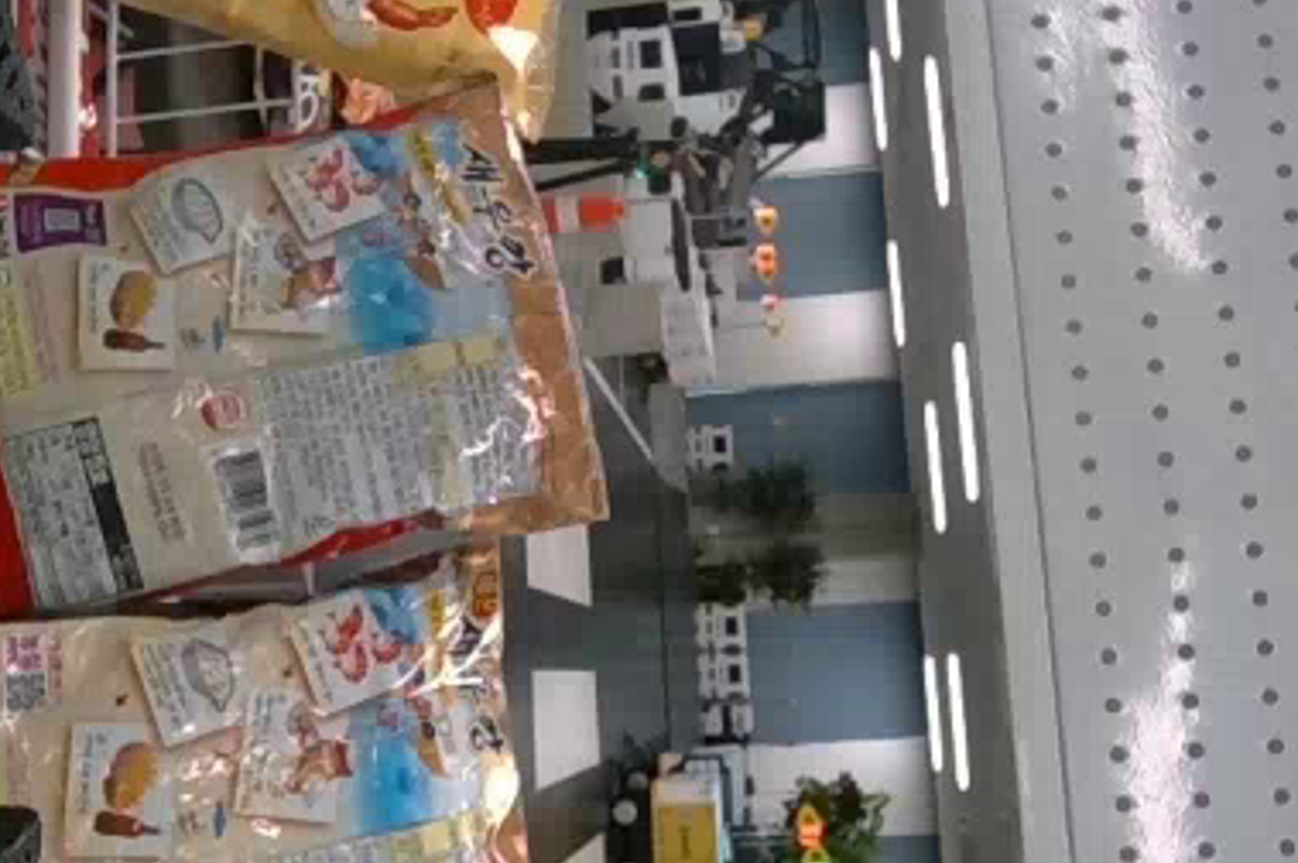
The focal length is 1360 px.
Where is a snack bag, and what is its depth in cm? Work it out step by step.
Location: (268, 351)
Edge pixels: (225, 152), (294, 554)
Size in the image = √((294 - 225)² + (554 - 152)²) = 408 px
Actual size ≈ 14.2 cm
Depth = focal length · actual size / size in the image = 1360 · 14.2 / 408 = 47.3 cm
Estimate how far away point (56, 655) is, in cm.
41.4
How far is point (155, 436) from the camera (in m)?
0.445
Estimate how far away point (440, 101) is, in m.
0.496
